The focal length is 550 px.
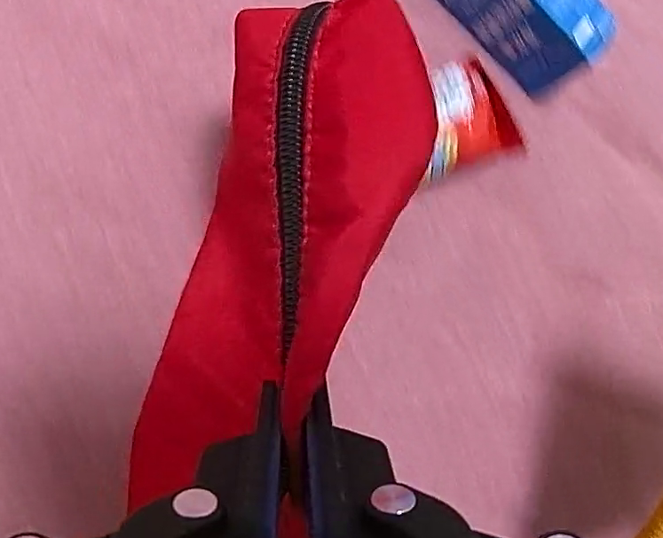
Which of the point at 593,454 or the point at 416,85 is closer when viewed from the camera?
the point at 416,85

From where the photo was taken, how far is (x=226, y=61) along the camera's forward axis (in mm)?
199

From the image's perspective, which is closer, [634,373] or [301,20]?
[301,20]

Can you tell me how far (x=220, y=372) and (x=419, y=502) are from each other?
0.169 feet

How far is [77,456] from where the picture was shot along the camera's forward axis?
0.163 m

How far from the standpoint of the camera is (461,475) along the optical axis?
0.687ft

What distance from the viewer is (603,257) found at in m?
0.254

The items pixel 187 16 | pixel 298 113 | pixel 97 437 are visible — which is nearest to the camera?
pixel 298 113

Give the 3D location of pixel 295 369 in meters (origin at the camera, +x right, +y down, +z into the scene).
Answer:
(-0.007, 0.019, 0.103)

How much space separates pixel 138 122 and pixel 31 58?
0.051m

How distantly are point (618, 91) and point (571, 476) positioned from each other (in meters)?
0.214

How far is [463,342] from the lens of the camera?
0.714ft

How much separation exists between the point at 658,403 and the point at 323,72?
0.266 m

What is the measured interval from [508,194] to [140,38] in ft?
0.555

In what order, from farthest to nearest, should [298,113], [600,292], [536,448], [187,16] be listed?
[600,292], [536,448], [187,16], [298,113]

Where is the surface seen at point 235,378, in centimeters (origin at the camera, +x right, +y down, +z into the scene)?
(-1.9, 2.3, 10.9)

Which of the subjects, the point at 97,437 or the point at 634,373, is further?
the point at 634,373

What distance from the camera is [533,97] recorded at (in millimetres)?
249

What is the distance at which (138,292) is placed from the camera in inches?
6.98

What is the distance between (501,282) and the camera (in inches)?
8.99

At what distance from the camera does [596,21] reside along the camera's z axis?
216 millimetres

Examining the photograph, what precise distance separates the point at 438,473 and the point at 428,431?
0.019m

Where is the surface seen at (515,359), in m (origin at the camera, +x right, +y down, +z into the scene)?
(0.080, 0.039, 0.226)
